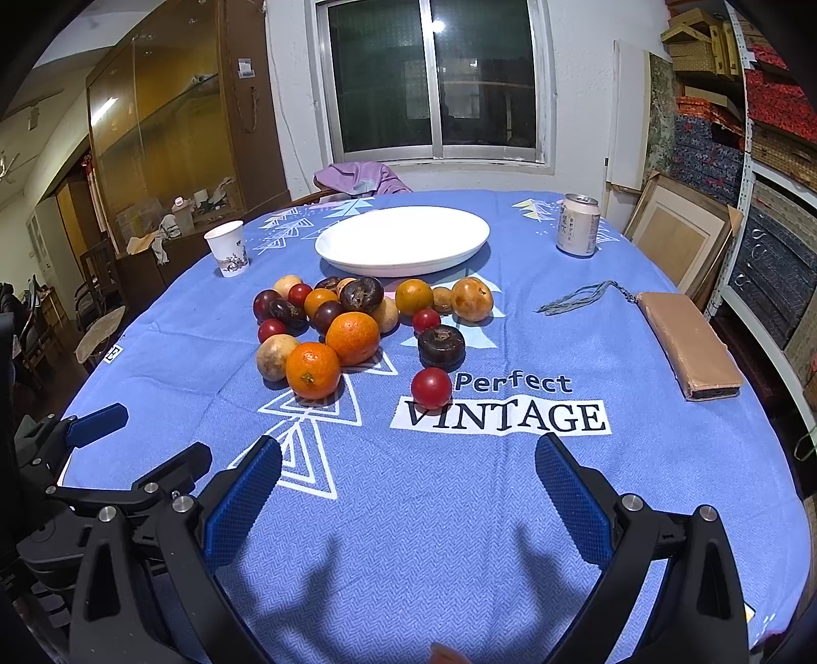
Work out how far the tan wallet-like case at [679, 316] is from the drink can at [580, 215]. Answer in centimeters.
20.4 cm
Estimate the small red tomato at [432, 383]'s real width, not how big it looks in the image. Answer in centimeters.
2.9 cm
Find the distance between the drink can and the camera. Answer in centimeters.
37.9 cm
distance the small red tomato at [432, 383] and the white oval plate at [392, 240]
Answer in centimeters.
32.4 cm
